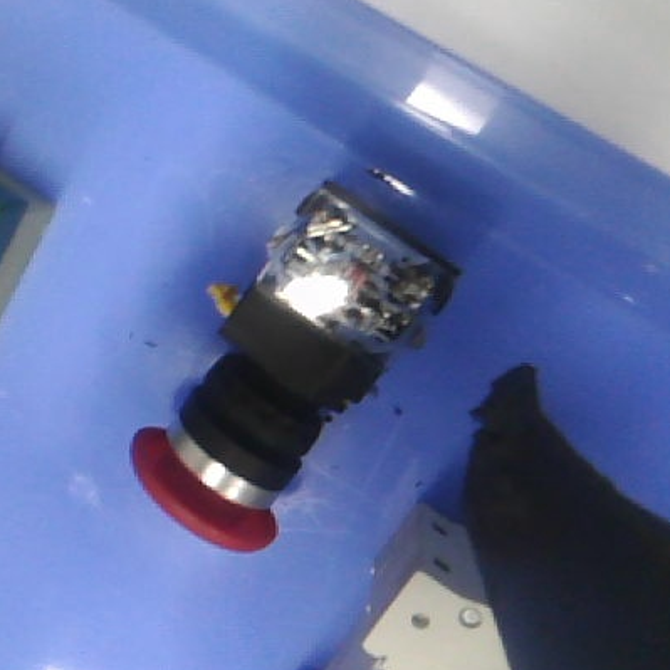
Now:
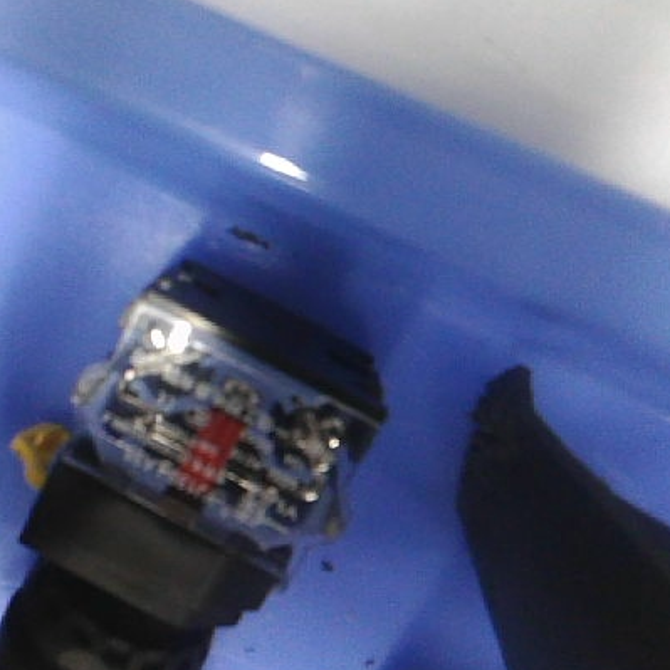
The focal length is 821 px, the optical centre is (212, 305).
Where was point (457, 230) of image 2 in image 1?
[518, 165]
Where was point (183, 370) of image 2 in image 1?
[338, 235]
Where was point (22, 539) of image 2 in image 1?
[219, 332]
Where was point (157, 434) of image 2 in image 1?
[316, 274]
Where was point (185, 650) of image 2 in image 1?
[306, 425]
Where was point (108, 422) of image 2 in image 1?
[285, 262]
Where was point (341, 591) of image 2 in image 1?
[407, 431]
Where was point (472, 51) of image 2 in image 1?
[542, 72]
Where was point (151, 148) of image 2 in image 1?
[325, 109]
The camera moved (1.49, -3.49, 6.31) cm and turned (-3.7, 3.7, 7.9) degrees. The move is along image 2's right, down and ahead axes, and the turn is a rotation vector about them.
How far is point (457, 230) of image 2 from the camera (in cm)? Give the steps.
Same point in image 1: (518, 165)
Lens distortion: small
Corrected for the turn = (518, 165) rotated by (3.7, -3.7, -7.9) degrees = (438, 76)
Disparity in y = 76 - 230 = -154 px
Pixels from centre = 76 - 305 = -229 px
Depth = (focal length * move down - pixels from centre * move ahead) / disparity = (821 * (-3.49) - (-229) * 6.31) / (-154) = (-2865.29 - (-1444.99)) / (-154) = -1420.3 / (-154) = 9.2 cm
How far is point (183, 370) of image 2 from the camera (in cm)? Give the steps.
Same point in image 1: (338, 235)
Lens distortion: small
Corrected for the turn = (338, 235) rotated by (3.7, -3.7, -7.9) degrees = (271, 169)
Disparity in y = 169 - 370 = -201 px
Pixels from centre = 169 - 305 = -136 px
Depth = (focal length * move down - pixels from centre * move ahead) / disparity = (821 * (-3.49) - (-136) * 6.31) / (-201) = (-2865.29 - (-858.16)) / (-201) = -2007.13 / (-201) = 10.0 cm
